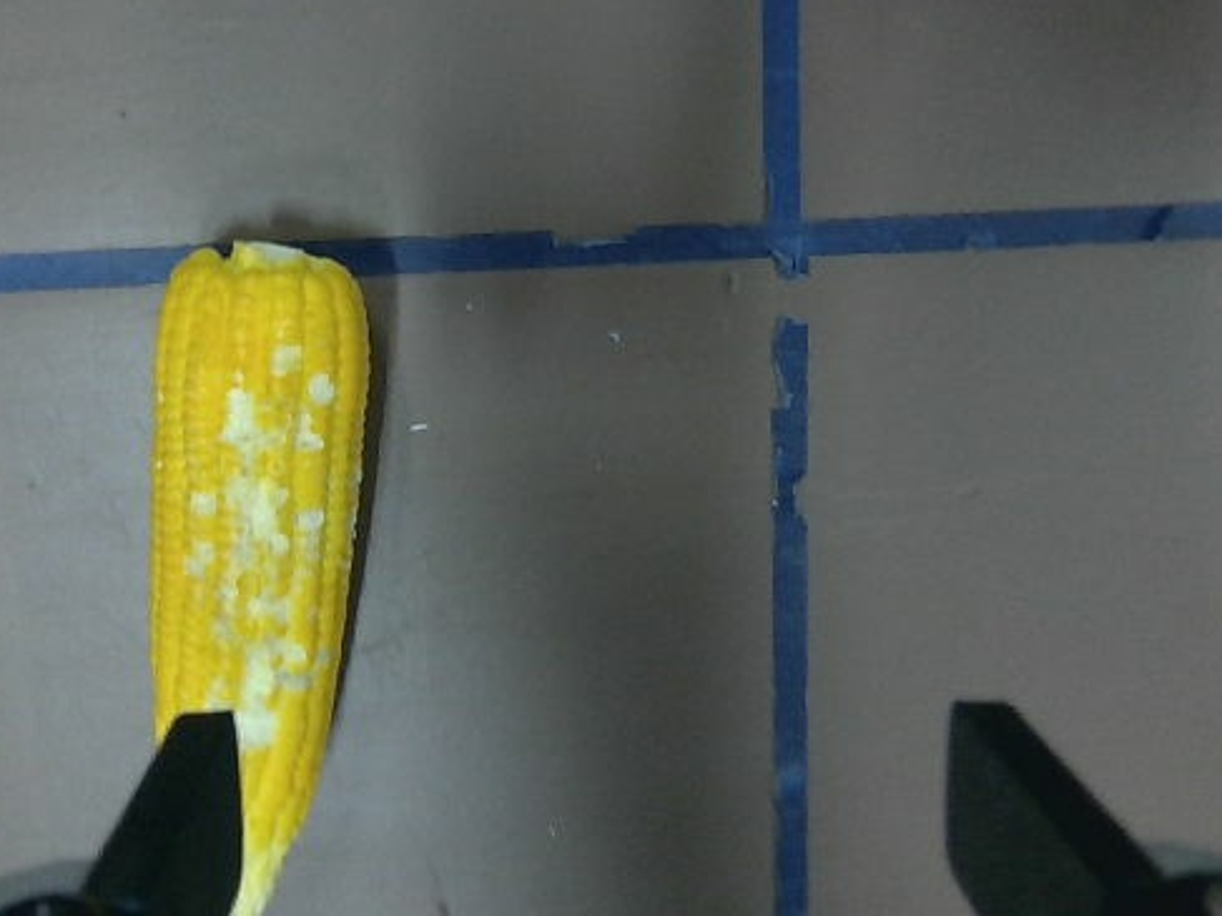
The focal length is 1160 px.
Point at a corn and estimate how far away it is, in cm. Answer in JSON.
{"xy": [267, 565], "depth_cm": 27.0}
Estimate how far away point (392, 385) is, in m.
0.313
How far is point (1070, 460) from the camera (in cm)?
32.3
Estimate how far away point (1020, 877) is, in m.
0.124
